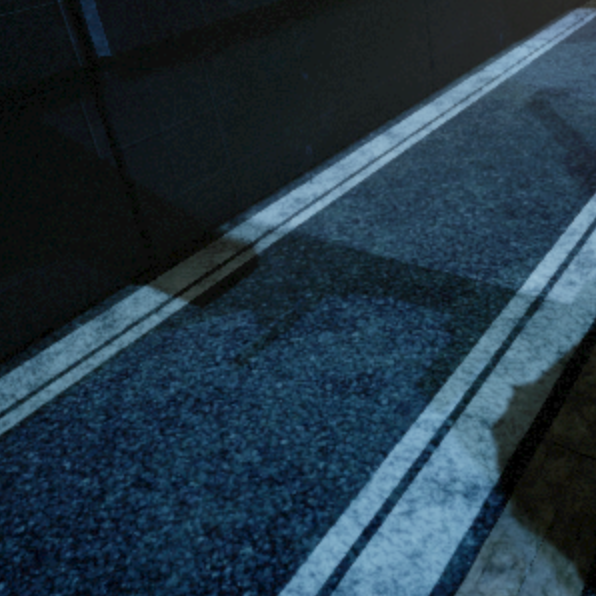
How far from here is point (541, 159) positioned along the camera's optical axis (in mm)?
7713

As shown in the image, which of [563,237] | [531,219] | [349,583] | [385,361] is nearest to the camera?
[349,583]

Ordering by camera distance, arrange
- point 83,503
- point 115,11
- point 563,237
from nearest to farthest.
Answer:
point 83,503 < point 115,11 < point 563,237

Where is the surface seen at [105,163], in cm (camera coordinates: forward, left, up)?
(642, 188, 137)

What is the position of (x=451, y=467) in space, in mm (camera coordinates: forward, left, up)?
(4306, -1014, -1066)

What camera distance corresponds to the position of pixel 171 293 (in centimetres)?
679

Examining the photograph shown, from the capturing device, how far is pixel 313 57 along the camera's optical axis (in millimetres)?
8117

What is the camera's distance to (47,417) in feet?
18.3

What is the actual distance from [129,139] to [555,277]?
439 centimetres

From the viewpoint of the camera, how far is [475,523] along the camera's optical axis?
399 cm

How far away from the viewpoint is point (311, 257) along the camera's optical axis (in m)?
6.83

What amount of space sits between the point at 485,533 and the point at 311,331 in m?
2.38

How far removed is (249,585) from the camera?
4.00m

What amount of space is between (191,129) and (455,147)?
3674mm

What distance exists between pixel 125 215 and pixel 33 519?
3.06 meters

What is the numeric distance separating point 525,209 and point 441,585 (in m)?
4.31

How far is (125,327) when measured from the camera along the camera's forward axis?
644cm

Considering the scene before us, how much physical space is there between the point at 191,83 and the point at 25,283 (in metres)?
2.62

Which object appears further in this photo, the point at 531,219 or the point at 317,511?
the point at 531,219

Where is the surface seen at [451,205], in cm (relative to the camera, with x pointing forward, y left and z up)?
(718, -178, 110)

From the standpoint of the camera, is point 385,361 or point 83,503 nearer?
point 83,503

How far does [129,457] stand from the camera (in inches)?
198

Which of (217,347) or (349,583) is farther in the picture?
(217,347)
